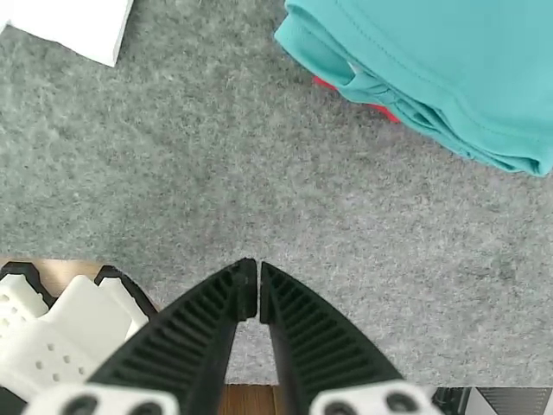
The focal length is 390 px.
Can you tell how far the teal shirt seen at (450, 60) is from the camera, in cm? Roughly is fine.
18 cm
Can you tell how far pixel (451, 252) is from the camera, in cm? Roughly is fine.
26 cm
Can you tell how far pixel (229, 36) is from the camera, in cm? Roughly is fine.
20 cm
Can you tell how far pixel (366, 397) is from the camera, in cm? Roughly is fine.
8 cm
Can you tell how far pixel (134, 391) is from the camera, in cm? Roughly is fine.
8 cm
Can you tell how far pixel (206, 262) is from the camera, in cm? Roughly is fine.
25 cm
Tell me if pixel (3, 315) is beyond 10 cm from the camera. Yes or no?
yes
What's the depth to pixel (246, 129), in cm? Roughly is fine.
22 cm
